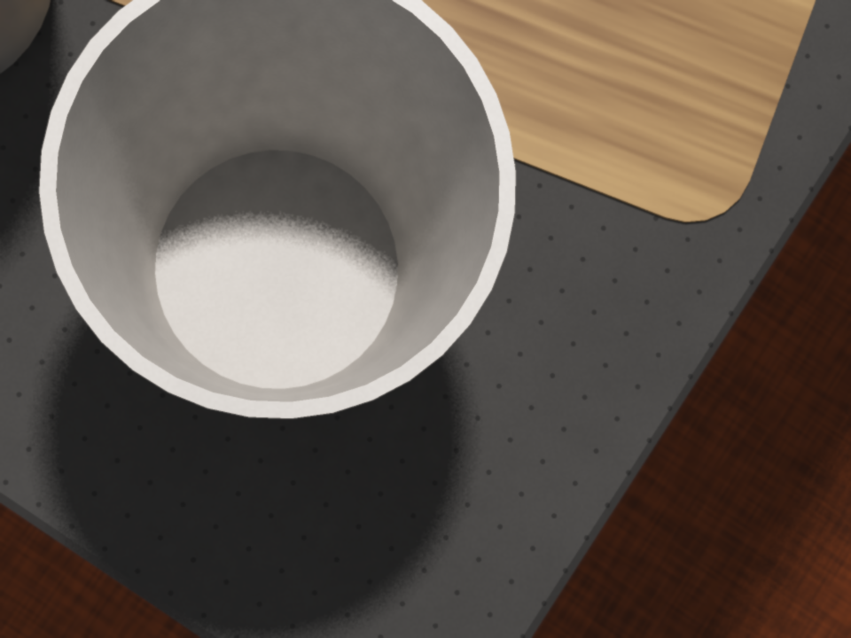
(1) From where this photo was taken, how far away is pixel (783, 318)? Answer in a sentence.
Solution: The z-distance from the camera to pixel (783, 318) is 1403 millimeters.
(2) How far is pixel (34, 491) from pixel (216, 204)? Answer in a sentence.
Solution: As the crow flies, pixel (34, 491) to pixel (216, 204) is 77 millimeters.
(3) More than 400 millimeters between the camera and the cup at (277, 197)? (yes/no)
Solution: yes
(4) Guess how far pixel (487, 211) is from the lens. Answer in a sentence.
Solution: The camera sees pixel (487, 211) at a depth of 407 millimeters.
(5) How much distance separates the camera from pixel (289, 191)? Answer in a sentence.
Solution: Pixel (289, 191) lies at roughly 493 millimeters from the camera.
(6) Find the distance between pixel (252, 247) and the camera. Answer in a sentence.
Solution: The range from the camera to pixel (252, 247) is 491 millimeters.
